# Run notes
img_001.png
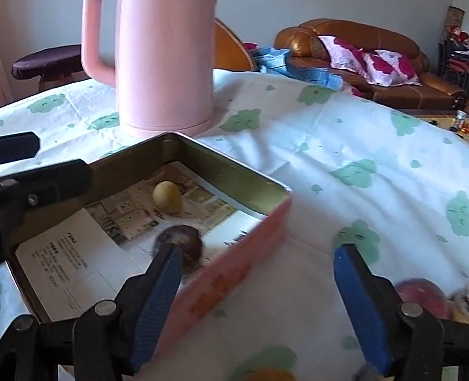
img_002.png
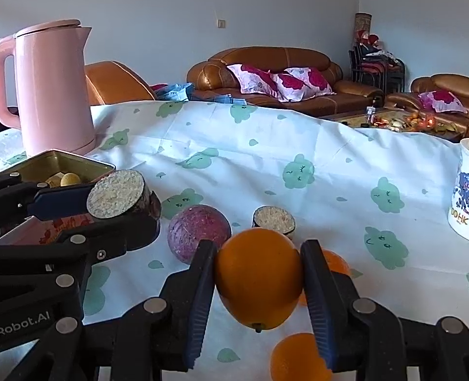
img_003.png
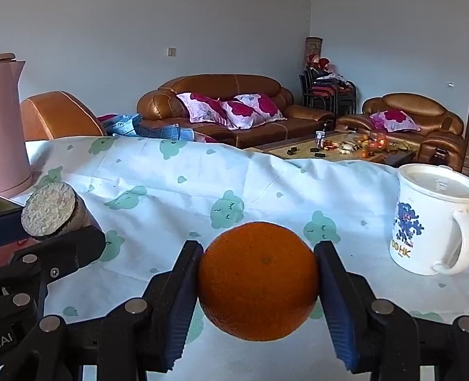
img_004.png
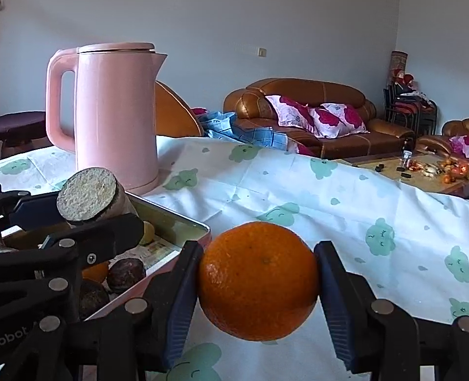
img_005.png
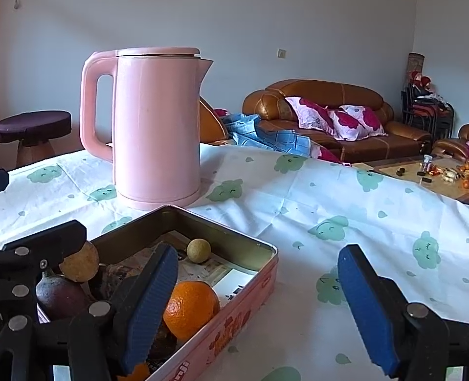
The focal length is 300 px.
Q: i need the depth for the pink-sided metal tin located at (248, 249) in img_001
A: From the lens, the pink-sided metal tin located at (248, 249) in img_001 is about 7.7 inches away.
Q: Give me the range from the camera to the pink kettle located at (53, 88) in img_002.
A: Looking through the camera, the pink kettle located at (53, 88) in img_002 is about 15.4 inches away.
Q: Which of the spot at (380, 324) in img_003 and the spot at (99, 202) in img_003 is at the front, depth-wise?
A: Of the spot at (380, 324) in img_003 and the spot at (99, 202) in img_003, the one in front from the camera's view is the spot at (380, 324) in img_003.
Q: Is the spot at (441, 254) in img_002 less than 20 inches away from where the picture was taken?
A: Yes
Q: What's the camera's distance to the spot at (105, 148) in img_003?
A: Relative to the camera, the spot at (105, 148) in img_003 sits at a depth of 18.4 inches.
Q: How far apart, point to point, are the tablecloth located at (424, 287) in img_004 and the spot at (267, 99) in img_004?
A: Between the tablecloth located at (424, 287) in img_004 and the spot at (267, 99) in img_004, the distance is 98.8 inches.
